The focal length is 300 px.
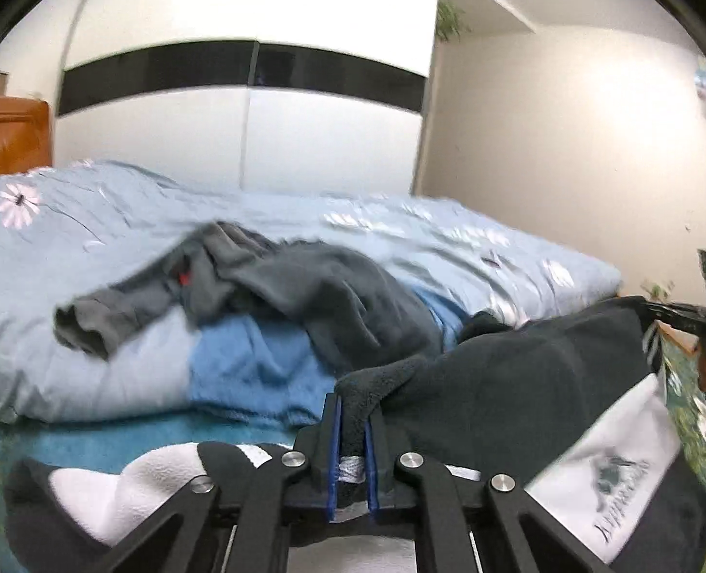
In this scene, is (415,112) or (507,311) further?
(415,112)

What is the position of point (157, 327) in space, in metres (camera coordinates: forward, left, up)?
(0.277, 0.217, -0.040)

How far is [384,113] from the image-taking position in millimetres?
1468

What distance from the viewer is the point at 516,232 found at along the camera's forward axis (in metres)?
1.010

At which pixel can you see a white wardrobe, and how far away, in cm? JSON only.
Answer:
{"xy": [246, 127], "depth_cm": 122.9}

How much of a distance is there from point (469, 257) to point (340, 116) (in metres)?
1.190

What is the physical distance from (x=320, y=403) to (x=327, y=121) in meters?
1.485

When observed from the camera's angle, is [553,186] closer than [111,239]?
No

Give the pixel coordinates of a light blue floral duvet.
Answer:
(76, 234)

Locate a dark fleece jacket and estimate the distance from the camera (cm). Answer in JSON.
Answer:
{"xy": [512, 393], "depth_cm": 14.1}

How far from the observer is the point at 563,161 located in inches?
65.11

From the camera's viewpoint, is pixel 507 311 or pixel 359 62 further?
pixel 359 62

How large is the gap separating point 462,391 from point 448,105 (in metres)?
3.122

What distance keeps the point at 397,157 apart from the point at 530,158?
1.189m

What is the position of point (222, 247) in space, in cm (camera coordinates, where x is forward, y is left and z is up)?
(32.9, 15.4, 4.9)

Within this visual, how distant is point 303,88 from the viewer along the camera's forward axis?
124.3 cm

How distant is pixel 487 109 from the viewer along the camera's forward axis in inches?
82.82

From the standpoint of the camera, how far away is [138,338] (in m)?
0.255

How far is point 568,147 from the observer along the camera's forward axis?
1.581m

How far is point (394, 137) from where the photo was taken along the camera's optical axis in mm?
1558
